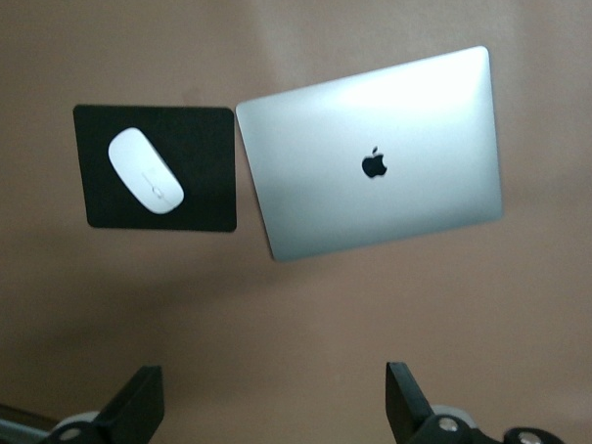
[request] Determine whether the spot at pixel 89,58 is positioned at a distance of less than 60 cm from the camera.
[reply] Yes.
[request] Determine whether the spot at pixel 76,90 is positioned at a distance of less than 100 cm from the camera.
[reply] Yes.
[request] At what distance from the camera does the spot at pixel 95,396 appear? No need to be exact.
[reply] 59 cm.
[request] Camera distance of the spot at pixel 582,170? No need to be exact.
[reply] 47 cm.
